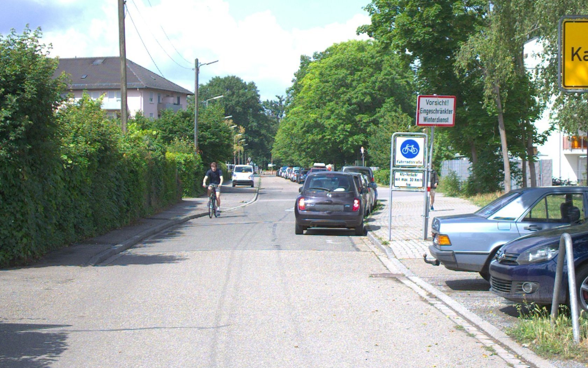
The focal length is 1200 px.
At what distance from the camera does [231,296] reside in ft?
48.9

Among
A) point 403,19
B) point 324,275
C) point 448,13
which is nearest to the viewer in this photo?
point 324,275

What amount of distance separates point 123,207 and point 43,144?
10.6m

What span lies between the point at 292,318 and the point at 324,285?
4002 millimetres

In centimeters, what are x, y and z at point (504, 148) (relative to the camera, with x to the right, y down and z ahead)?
(908, -153, 5173)

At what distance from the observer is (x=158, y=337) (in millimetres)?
10970

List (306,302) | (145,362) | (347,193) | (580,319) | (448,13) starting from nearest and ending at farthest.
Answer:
(145,362) → (580,319) → (306,302) → (347,193) → (448,13)

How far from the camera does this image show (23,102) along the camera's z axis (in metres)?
17.9

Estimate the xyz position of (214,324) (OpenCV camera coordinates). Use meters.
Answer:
(-0.80, 1.40, 12.01)

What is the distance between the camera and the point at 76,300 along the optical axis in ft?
45.4

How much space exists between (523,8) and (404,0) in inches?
1094

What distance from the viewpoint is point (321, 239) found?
85.5 feet

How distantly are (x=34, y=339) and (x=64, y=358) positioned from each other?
1.12 m

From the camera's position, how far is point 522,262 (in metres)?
12.6

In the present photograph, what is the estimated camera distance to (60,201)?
2104 centimetres

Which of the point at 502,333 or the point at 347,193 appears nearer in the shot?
the point at 502,333

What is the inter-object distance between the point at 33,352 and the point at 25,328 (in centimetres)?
153

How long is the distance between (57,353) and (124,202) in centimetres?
1914

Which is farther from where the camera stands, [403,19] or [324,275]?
[403,19]

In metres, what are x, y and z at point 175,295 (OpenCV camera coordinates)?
(-1.46, 1.36, 14.71)

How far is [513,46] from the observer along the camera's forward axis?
29.0 m

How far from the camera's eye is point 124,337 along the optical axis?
36.1ft

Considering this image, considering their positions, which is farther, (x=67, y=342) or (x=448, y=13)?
(x=448, y=13)
